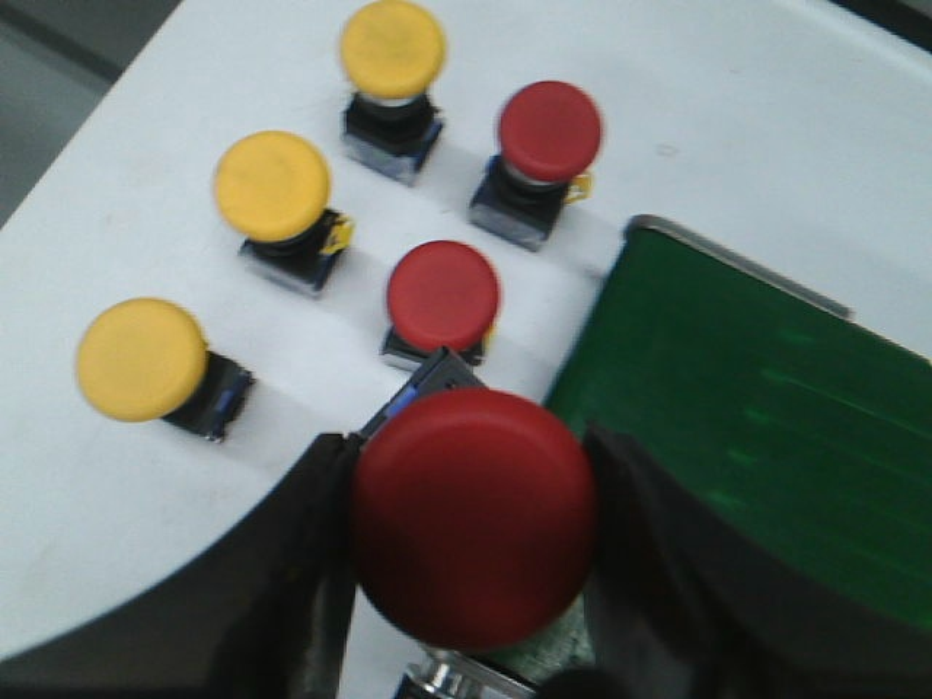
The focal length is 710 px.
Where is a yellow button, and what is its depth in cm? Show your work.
Location: (143, 348)
Edge pixels: (142, 299), (142, 420)
Span in the image = 420 - 299 = 121 px
Real span: about 3.7 cm
Distance = focal length * real span / span in the image = 710 * 3.7 / 121 = 21.7 cm
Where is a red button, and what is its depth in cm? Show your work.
Location: (548, 124)
Edge pixels: (498, 131), (600, 131)
Span in the image = 600 - 498 = 102 px
Real span: about 3.6 cm
Distance = focal length * real span / span in the image = 710 * 3.6 / 102 = 25.1 cm
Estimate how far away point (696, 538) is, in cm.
8.7
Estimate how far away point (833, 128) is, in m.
0.346
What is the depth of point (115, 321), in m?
0.221
